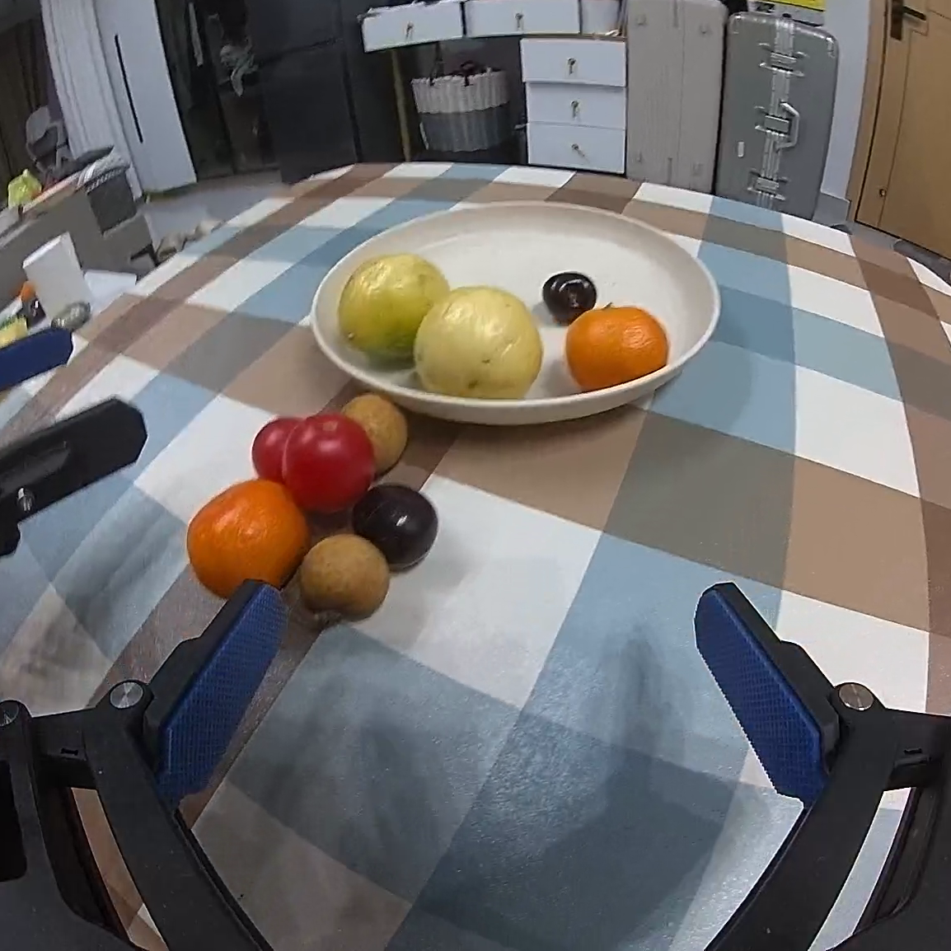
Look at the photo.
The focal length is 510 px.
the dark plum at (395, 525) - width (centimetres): 2.6
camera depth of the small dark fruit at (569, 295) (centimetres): 22.1
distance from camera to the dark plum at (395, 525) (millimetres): 147
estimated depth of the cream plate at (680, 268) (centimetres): 24.1
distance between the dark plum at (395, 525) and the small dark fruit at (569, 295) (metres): 0.135
